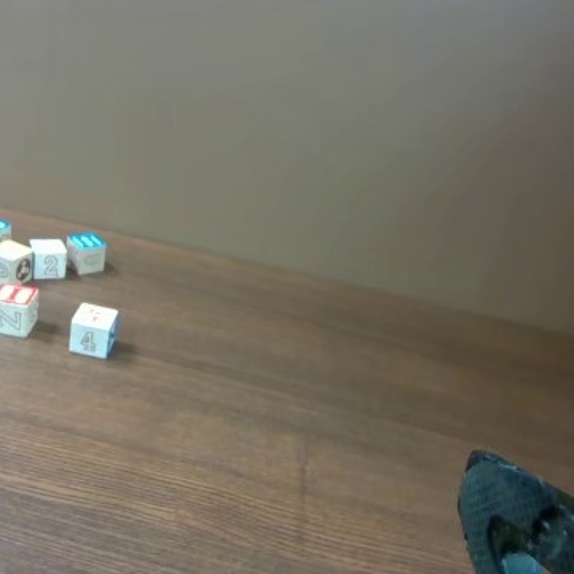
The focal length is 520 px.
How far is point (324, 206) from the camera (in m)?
0.598
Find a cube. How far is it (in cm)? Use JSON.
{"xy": [94, 321], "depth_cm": 39.8}
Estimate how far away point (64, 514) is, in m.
0.280
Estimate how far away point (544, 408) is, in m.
0.472
